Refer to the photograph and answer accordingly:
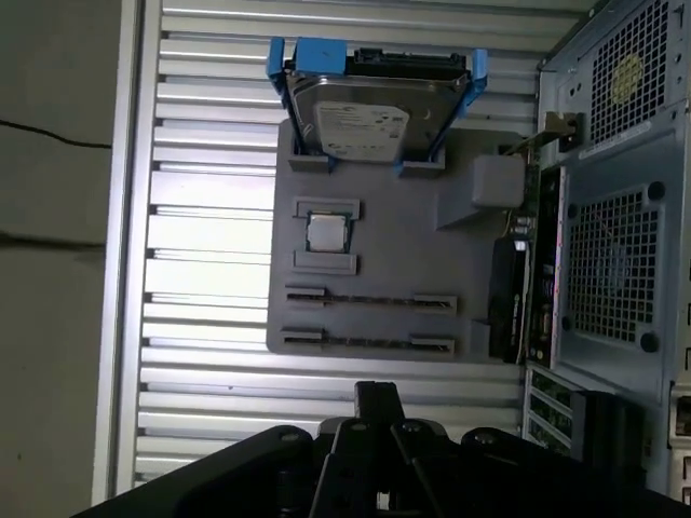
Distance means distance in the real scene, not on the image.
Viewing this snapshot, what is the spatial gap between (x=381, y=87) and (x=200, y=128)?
21.3cm

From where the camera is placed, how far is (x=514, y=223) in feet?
1.031

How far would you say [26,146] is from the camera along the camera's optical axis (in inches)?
45.92

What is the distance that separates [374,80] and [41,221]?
1.259 metres

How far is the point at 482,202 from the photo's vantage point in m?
0.239

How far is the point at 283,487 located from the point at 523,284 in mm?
246

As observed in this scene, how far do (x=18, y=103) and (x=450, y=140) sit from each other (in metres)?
1.330

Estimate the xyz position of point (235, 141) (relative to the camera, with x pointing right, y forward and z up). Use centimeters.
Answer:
(-9.9, 38.1, 11.0)

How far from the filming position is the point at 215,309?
1.243 feet

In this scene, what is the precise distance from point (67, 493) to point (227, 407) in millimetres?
1187

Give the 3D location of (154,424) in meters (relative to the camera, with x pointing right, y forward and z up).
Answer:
(-0.171, 0.378, -0.143)

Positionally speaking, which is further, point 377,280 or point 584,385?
point 377,280

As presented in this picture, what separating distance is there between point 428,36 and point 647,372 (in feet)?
1.051

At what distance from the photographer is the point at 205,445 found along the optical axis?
378 millimetres

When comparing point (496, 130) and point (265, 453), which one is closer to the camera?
point (265, 453)

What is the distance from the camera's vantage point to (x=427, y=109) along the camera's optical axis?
0.256 metres

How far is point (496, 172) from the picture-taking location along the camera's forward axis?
0.237 metres

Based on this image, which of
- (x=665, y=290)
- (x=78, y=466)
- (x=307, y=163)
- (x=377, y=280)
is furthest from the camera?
(x=78, y=466)

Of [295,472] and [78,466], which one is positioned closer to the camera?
[295,472]

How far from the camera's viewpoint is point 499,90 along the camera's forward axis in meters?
0.383

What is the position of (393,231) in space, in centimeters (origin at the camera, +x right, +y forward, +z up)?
(4.1, 37.3, 2.9)

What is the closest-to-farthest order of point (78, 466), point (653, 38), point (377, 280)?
1. point (653, 38)
2. point (377, 280)
3. point (78, 466)

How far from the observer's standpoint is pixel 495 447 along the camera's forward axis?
0.104m
